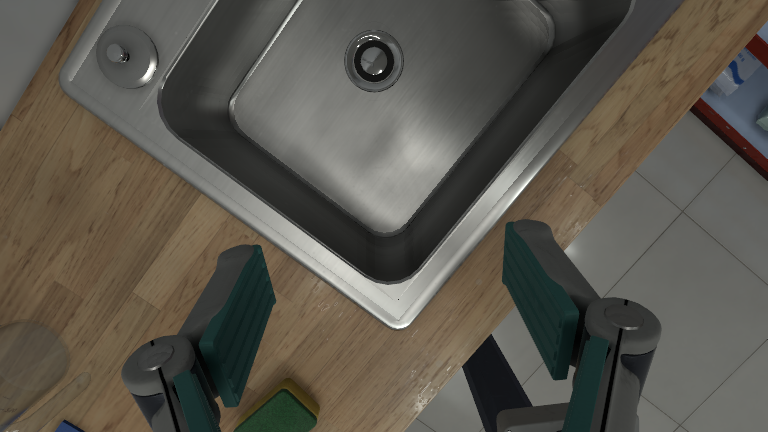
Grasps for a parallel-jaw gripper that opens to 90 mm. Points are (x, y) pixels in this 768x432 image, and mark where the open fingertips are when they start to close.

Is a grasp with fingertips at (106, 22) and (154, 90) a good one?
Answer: Yes

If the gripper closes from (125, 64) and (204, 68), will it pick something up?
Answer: No

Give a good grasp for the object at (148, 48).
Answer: [[121, 97], [137, 17]]

